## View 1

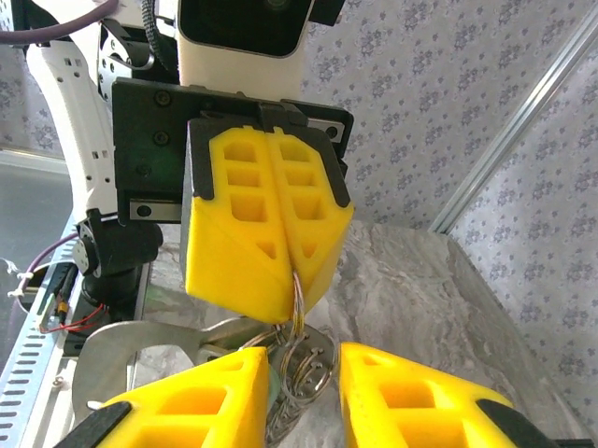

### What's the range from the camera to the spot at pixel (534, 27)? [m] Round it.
0.70 metres

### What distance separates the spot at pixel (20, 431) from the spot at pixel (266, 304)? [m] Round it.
0.41 metres

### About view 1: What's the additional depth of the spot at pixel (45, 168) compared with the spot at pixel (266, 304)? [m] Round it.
0.54 metres

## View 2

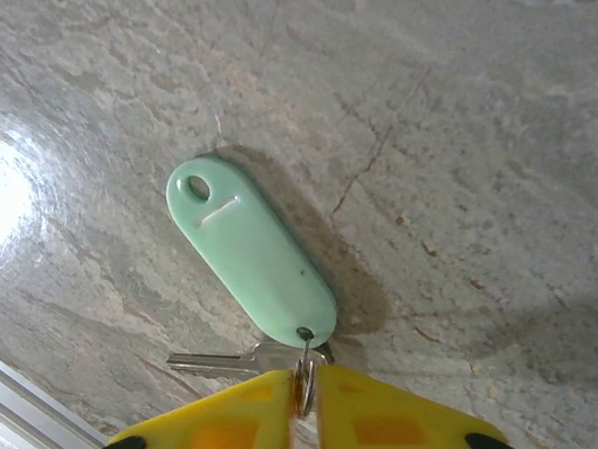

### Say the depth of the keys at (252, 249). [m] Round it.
0.09 metres

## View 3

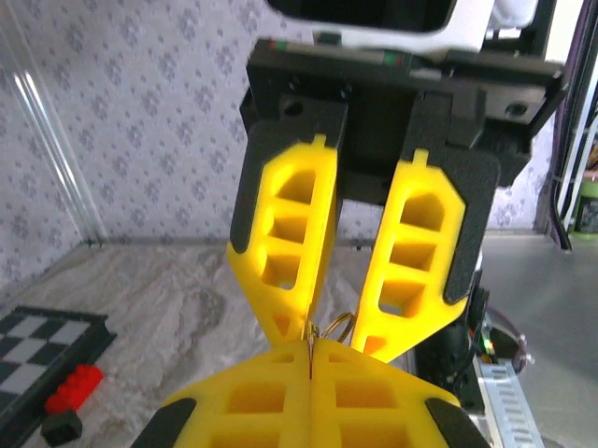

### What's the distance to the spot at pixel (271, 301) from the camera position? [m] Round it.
0.10 metres

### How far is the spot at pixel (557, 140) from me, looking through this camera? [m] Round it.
0.63 metres

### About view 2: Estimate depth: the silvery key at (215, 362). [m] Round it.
0.12 metres

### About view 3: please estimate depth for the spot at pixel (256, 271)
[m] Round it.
0.10 metres

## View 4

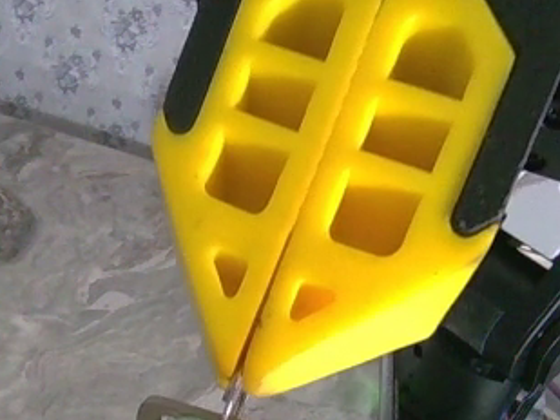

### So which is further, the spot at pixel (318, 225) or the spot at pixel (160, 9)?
The spot at pixel (160, 9)

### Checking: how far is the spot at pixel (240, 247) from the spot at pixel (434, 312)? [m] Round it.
0.03 metres

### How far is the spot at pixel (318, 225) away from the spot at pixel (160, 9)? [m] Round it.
0.67 metres

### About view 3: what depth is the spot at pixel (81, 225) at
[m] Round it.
0.88 metres

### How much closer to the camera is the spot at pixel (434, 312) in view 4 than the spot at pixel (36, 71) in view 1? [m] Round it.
0.28 metres

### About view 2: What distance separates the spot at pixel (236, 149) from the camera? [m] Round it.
0.08 metres

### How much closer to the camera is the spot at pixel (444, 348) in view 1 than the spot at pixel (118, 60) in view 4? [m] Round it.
0.12 metres

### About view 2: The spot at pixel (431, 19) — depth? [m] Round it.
0.06 metres

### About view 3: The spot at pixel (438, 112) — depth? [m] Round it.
0.10 metres

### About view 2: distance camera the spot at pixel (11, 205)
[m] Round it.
0.12 metres

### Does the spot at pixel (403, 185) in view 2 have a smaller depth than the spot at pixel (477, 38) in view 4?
Yes

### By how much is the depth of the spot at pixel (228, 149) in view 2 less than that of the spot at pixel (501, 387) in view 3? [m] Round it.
0.35 metres

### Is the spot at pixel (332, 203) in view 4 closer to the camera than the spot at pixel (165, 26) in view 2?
No

